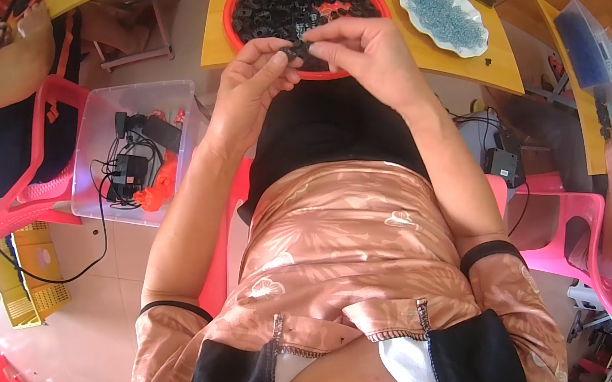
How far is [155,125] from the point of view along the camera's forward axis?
556 millimetres

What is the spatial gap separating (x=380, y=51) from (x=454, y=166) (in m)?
0.142

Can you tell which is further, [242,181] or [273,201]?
[242,181]

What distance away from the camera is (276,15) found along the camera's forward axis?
0.314 meters

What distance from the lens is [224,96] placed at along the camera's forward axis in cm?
25.1

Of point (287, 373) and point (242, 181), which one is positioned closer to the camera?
point (287, 373)

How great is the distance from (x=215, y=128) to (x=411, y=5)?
14.80 inches

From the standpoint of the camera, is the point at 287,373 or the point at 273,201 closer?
the point at 287,373

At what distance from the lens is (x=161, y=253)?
0.272 metres

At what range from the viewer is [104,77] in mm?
773

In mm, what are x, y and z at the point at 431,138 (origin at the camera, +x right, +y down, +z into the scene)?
(126, -54, 242)

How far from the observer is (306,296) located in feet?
0.688

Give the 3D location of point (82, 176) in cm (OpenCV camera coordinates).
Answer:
(-53.0, -4.2, 46.4)

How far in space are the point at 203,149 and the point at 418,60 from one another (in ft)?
1.147

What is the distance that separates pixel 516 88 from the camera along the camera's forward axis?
382 mm

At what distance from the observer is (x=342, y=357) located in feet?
0.574

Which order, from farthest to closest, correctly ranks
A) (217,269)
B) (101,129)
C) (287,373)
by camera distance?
(101,129)
(217,269)
(287,373)

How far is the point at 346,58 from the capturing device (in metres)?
0.223

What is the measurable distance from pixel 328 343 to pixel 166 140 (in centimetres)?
56.3

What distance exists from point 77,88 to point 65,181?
0.802ft

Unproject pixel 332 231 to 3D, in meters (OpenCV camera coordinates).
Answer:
(0.027, 0.042, 0.270)

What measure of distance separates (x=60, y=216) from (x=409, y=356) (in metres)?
1.188

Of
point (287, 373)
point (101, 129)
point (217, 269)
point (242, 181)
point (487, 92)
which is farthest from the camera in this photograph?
point (487, 92)
